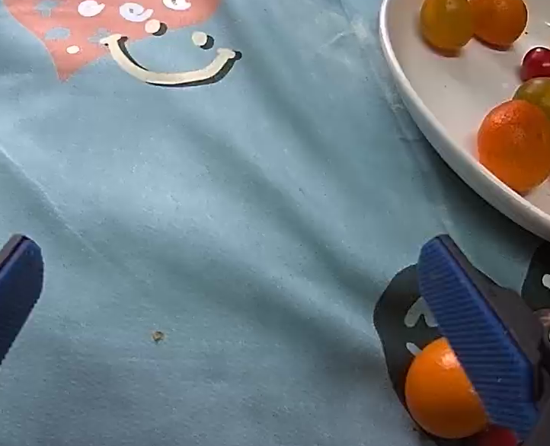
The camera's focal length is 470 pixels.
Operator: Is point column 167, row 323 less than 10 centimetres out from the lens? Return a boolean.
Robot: False
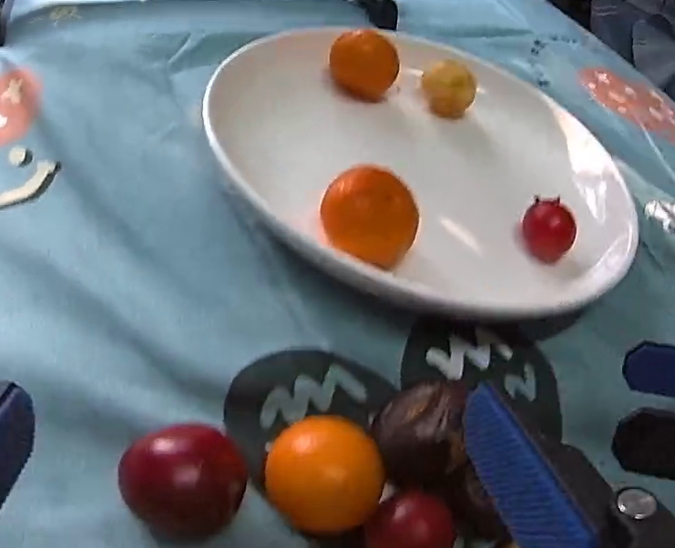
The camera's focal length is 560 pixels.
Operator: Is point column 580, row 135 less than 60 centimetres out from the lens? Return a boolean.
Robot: True
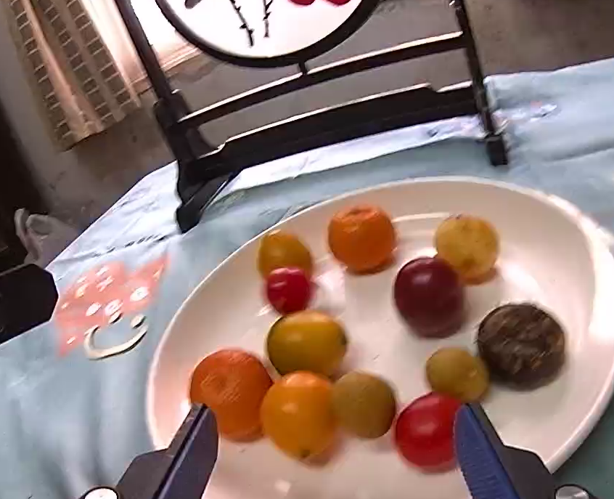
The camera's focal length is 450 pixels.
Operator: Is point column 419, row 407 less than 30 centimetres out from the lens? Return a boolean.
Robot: True
